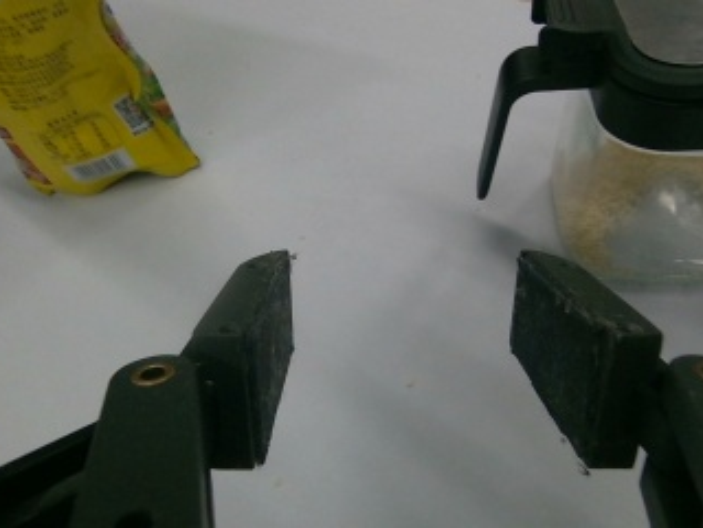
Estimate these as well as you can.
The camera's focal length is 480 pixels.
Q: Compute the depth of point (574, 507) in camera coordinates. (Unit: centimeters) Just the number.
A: 13.5
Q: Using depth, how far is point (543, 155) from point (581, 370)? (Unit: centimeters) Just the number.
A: 16.9
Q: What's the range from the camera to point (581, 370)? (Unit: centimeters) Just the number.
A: 7.6
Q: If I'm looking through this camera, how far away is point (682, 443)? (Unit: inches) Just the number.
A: 2.3
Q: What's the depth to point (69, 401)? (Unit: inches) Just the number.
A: 7.4
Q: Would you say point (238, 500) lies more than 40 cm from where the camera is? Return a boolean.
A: false
